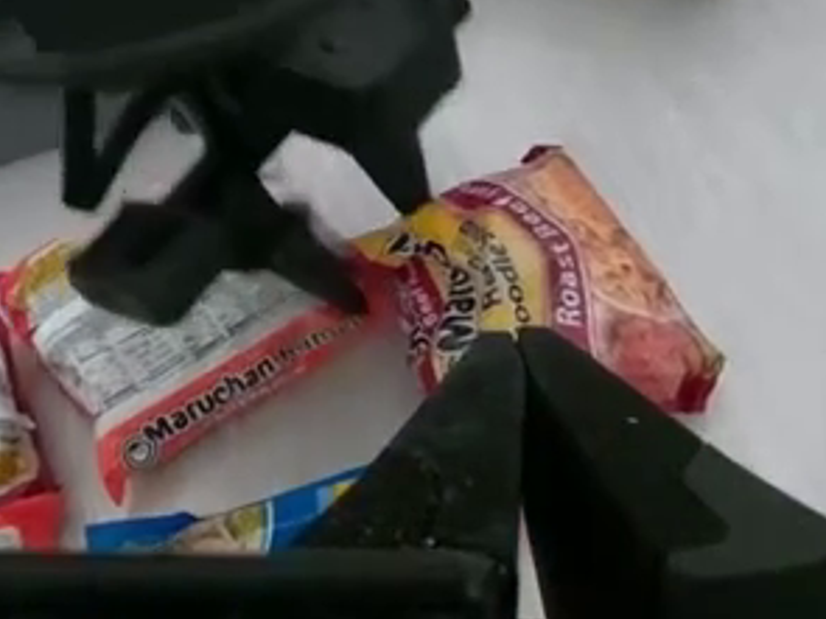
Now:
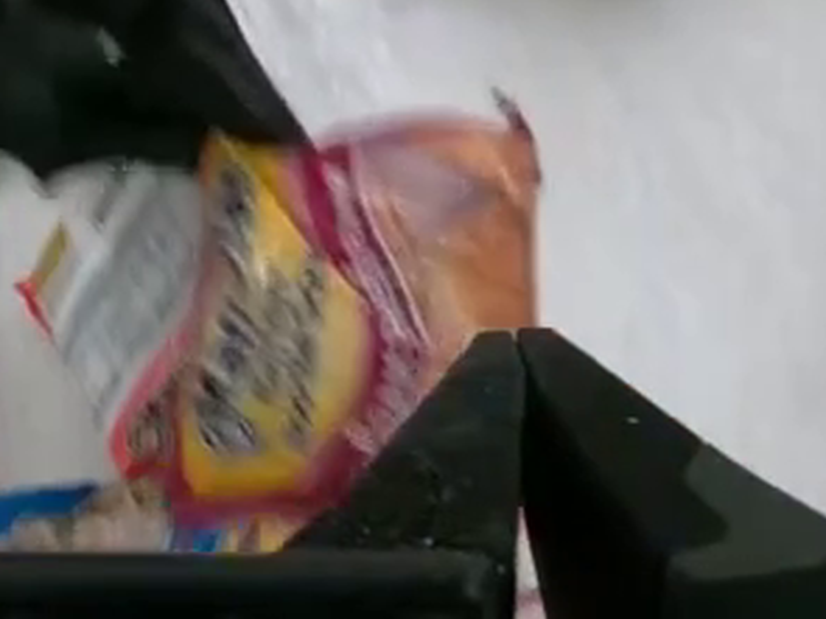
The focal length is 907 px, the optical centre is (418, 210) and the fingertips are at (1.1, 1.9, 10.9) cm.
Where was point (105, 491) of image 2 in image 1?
[202, 521]
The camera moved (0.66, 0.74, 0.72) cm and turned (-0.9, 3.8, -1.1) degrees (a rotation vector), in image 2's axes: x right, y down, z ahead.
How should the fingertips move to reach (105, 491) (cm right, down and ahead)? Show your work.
Match in image 1: (202, 521)
Lens distortion: small
Corrected for the turn = (202, 521) rotated by (0.9, -3.8, 1.1) degrees = (133, 506)
Parallax in x = 133 - 105 = 28 px
Pixels from centre = 133 - 418 = -285 px
Depth = (focal length * move right - pixels from centre * move ahead) / parallax = (907 * 0.66 - (-285) * 0.72) / 28 = (598.62 - (-205.2)) / 28 = 803.82 / 28 = 28.7 cm
Right of the camera = (x - centre x) * depth / focal length = (105 - 418) * 28.7 / 907 = -9.9 cm
Down from the camera = (y - centre y) * depth / focal length = (491 - 210) * 28.7 / 907 = 8.9 cm
From the fingertips = (right, down, depth) - fingertips = (-9.9, 8.9, 28.7) - (1.1, 1.9, 10.9) = (-11.0, 7.0, 17.8) cm
Between the fingers? no
